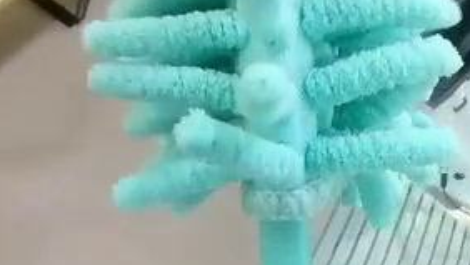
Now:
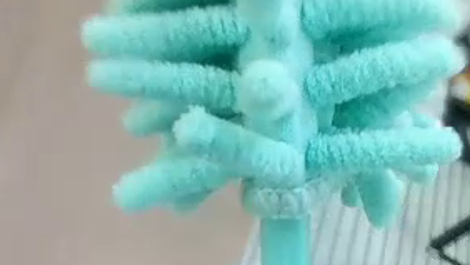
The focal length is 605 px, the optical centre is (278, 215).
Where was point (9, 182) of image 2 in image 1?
[73, 198]
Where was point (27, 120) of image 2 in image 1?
[98, 144]
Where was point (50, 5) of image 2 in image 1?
hidden
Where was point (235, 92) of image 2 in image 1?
moved
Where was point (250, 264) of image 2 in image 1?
out of view
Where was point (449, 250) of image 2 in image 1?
out of view
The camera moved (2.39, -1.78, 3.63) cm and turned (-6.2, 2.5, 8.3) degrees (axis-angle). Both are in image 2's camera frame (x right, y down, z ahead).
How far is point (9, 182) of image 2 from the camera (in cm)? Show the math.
Match in image 1: (73, 198)
Lens distortion: too large to triangulate
Estimated depth ~ 59.4 cm
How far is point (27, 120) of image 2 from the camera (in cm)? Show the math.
Match in image 1: (98, 144)
Lens distortion: too large to triangulate
Estimated depth ~ 63.4 cm
